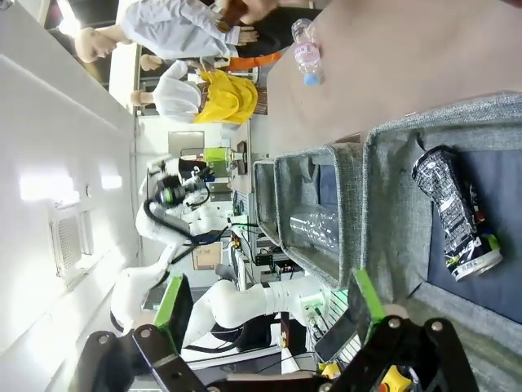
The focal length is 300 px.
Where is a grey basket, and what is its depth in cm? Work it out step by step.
Location: (263, 188)
Opposite edges: (262, 161), (268, 237)
Span in the image = sqrt((268 - 262)**2 + (237 - 161)**2) = 76 px
Physical span ~ 24.0 cm
Distance from the camera = focal length * physical span / span in the image = 300 * 24.0 / 76 = 94.7 cm
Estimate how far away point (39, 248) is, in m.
1.92
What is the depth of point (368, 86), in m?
0.44
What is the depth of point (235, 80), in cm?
245.7
